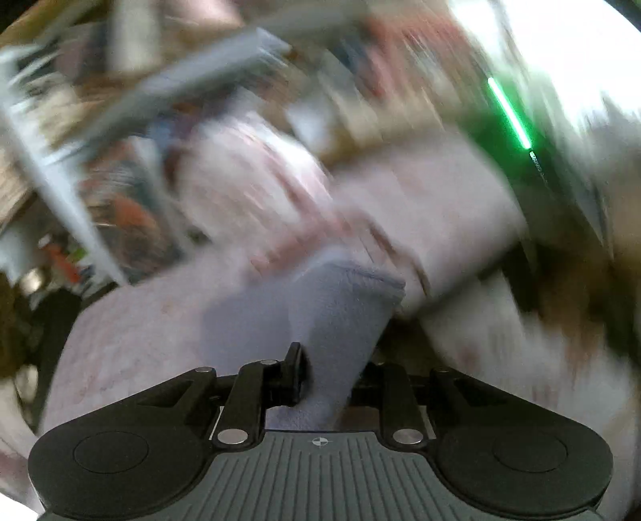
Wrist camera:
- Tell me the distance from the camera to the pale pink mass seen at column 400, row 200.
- 38.8 centimeters or so.
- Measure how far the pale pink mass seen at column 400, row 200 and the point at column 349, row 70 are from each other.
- Around 30.3 centimeters, point to point.
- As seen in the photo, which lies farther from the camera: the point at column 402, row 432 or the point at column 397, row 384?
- The point at column 397, row 384 is more distant.
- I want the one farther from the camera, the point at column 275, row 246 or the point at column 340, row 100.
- Looks like the point at column 340, row 100.
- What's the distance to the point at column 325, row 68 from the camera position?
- That's 46.3 centimeters.
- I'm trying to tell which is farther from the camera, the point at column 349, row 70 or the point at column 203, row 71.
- I think the point at column 349, row 70.
